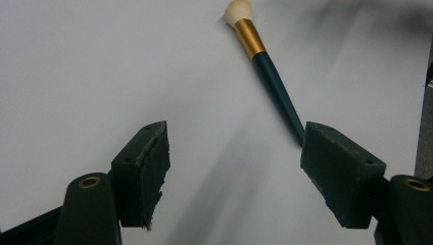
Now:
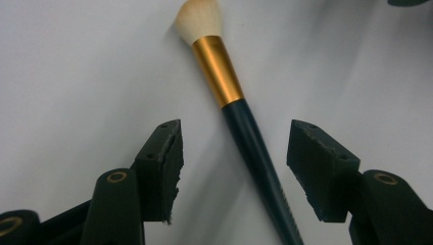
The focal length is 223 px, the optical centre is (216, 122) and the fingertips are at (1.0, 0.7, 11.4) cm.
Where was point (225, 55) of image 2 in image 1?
[254, 30]
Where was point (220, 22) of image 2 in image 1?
[251, 14]
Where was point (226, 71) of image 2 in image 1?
[255, 36]
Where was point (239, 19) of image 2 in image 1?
[263, 17]
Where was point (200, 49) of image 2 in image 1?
[240, 25]
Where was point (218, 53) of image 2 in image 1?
[250, 28]
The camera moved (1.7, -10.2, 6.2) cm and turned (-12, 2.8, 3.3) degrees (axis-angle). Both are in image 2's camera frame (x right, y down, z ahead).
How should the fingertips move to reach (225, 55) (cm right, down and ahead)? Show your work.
Match in image 1: (254, 30)
Lens distortion: small
With the camera's turn undone = (254, 30) rotated by (12, -2.8, -3.3) degrees = (239, -32)
Shift in y = -32 - 55 = -87 px
Pixels from centre = -32 - 122 = -154 px
Depth = (focal length · move down - pixels from centre · move ahead) / shift = (223 · (-10.2) - (-154) · 6.2) / (-87) = (-2274.6 - (-954.8)) / (-87) = -1319.8 / (-87) = 15.2 cm
Right of the camera = (x - centre x) · depth / focal length = (225 - 216) · 15.2 / 223 = 0.6 cm
Down from the camera = (y - centre y) · depth / focal length = (55 - 122) · 15.2 / 223 = -4.6 cm
Offset = (right, down, depth) - fingertips = (0.6, -4.6, 15.2) - (1.0, 0.7, 11.4) = (-0.4, -5.3, 3.8) cm
If I closed now, would that point be between the fingertips? no
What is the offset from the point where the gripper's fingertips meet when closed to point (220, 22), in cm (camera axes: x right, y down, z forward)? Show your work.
Match in image 1: (251, 14)
Lens distortion: small
With the camera's turn undone = (251, 14) rotated by (12, -2.8, -3.3) degrees = (235, -52)
Shift in y = -52 - 22 = -74 px
Pixels from centre = -52 - 122 = -174 px
Depth = (focal length · move down - pixels from centre · move ahead) / shift = (223 · (-10.2) - (-174) · 6.2) / (-74) = (-2274.6 - (-1078.8)) / (-74) = -1195.8 / (-74) = 16.2 cm
Right of the camera = (x - centre x) · depth / focal length = (220 - 216) · 16.2 / 223 = 0.3 cm
Down from the camera = (y - centre y) · depth / focal length = (22 - 122) · 16.2 / 223 = -7.3 cm
Offset = (right, down, depth) - fingertips = (0.3, -7.3, 16.2) - (1.0, 0.7, 11.4) = (-0.7, -8.0, 4.8) cm
If I closed now, would that point be between the fingertips? no
